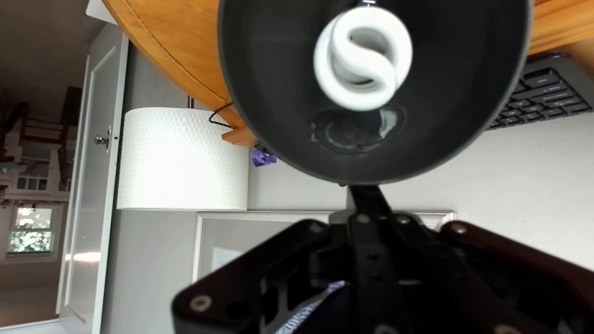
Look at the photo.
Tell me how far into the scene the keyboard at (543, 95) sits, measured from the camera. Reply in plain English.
I'd say 30.1cm.
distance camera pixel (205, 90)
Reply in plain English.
Looks like 56.3cm.
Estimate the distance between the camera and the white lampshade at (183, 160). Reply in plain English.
76.9cm or so.
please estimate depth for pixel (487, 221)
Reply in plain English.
Depth: 51.6cm.
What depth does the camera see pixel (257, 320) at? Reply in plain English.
I'd estimate 8.7cm.
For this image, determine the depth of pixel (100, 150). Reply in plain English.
Looks like 218.9cm.
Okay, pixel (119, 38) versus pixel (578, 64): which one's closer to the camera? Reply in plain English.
Pixel (578, 64) is nearer the lens.
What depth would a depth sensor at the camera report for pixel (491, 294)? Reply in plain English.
About 8.1cm from the camera.
